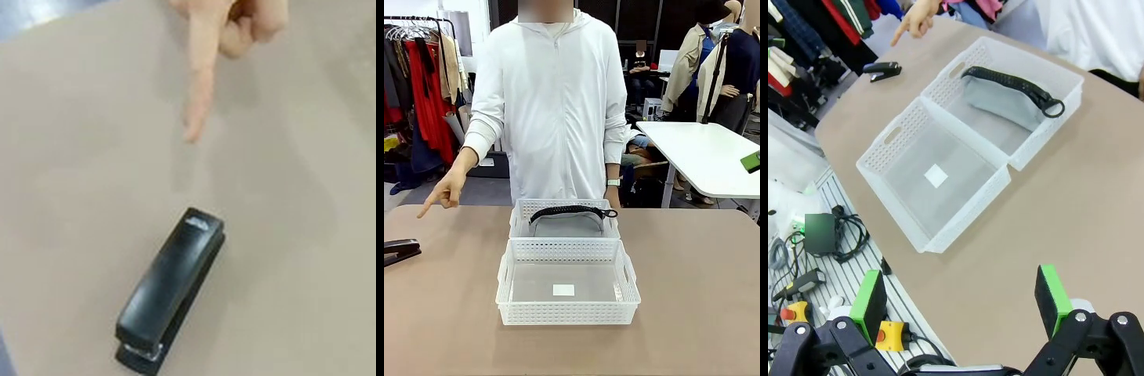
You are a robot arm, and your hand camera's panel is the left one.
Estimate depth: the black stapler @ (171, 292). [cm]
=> 44.3 centimetres.
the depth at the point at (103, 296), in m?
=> 0.498 metres.
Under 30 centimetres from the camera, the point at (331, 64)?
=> No.
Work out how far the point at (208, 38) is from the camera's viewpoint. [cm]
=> 43.8 centimetres.
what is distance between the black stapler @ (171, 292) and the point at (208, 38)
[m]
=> 0.168 metres.
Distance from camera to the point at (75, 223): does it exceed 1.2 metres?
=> No.
